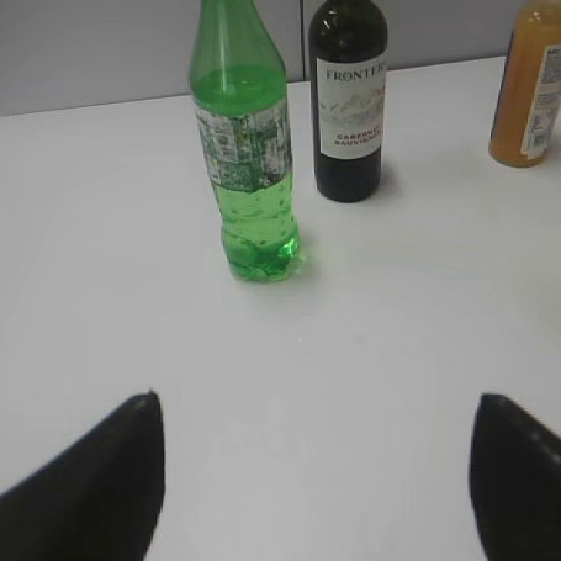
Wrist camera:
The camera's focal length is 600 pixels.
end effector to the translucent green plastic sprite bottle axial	0.295 meters
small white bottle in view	N
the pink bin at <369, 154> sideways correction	no pink bin in view
